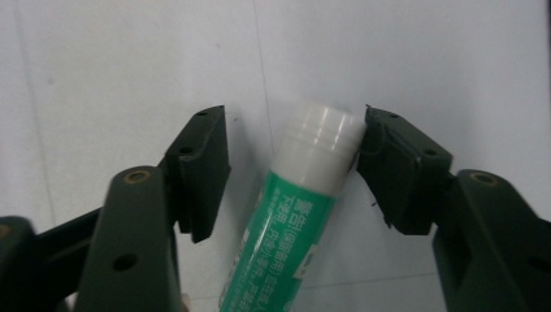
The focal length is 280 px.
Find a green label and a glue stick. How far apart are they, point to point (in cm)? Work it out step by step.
Green label: pixel (282, 235), depth ≈ 8.7 cm
Glue stick: pixel (324, 133), depth ≈ 8.4 cm
Difference across the image ≈ 3.4 cm
Depth difference = 8.7 − 8.4 = 0.3 cm
Distance = √(difference across the image² + depth difference²) = √(3.4² + 0.3²) = 3.4 cm
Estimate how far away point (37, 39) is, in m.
0.110
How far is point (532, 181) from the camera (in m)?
0.107
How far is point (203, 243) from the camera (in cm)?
11.4
